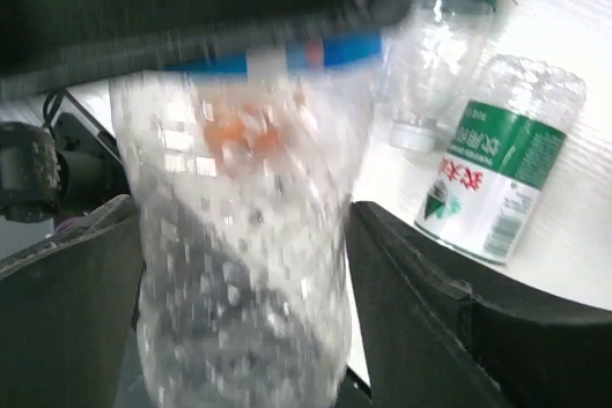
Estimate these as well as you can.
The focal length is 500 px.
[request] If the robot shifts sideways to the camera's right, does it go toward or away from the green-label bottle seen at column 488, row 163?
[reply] toward
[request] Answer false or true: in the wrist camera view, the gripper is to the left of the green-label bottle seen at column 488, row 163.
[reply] true
